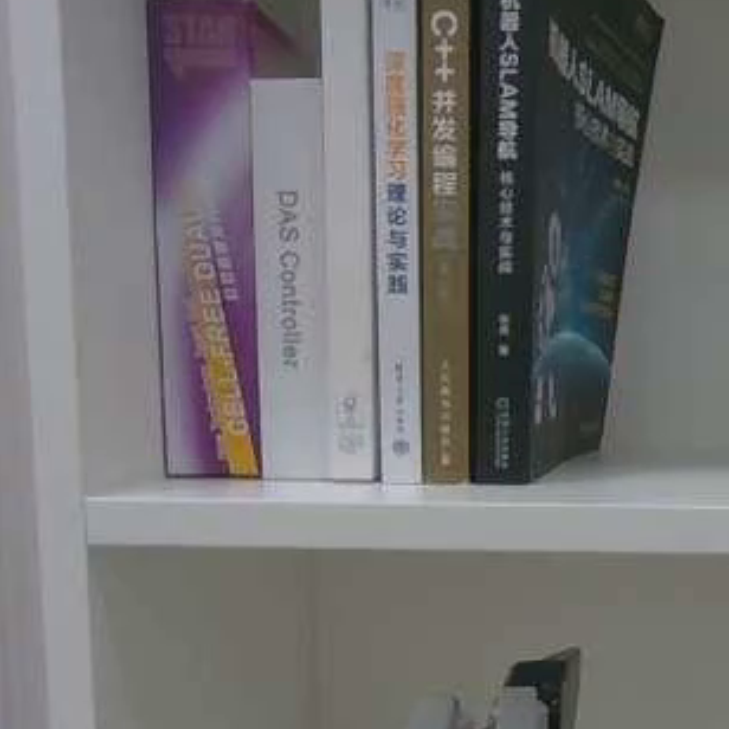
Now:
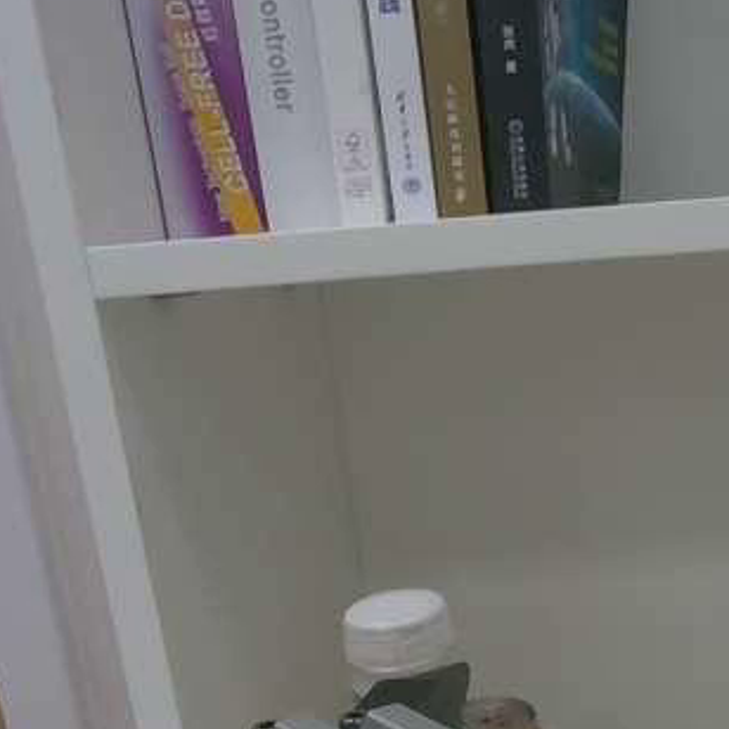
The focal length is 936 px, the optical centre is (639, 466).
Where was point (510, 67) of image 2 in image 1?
[502, 350]
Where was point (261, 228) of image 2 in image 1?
[255, 473]
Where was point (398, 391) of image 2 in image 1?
[374, 586]
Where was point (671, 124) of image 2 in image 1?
[658, 361]
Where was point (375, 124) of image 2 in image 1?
[372, 389]
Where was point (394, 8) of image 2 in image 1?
[401, 289]
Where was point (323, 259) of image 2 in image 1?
[306, 528]
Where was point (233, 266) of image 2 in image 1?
[224, 525]
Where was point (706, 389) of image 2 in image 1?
[672, 610]
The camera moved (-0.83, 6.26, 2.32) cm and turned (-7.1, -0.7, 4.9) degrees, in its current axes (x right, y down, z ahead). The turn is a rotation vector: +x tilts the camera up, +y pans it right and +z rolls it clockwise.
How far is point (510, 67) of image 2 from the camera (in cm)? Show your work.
Match in image 1: (502, 350)
Lens distortion: small
Without the rotation = (502, 350) rotated by (7.1, 0.7, -4.9) degrees = (496, 242)
Parallax in y = 242 − 67 = 175 px
Pixels from centre = 242 − 466 = -224 px
Depth = (focal length × move down − pixels from centre × move ahead) ÷ parallax = (936 × 6.26 − (-224) × 2.32) ÷ 175 = (5859.36 − (-519.68)) ÷ 175 = 6379.04 ÷ 175 = 36.5 cm
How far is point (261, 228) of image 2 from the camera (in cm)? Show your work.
Match in image 1: (255, 473)
Lens distortion: small
Without the rotation = (255, 473) rotated by (7.1, 0.7, -4.9) degrees = (264, 389)
Parallax in y = 389 − 228 = 161 px
Pixels from centre = 389 − 466 = -77 px
Depth = (focal length × move down − pixels from centre × move ahead) ÷ parallax = (936 × 6.26 − (-77) × 2.32) ÷ 161 = (5859.36 − (-178.64)) ÷ 161 = 6038 ÷ 161 = 37.5 cm
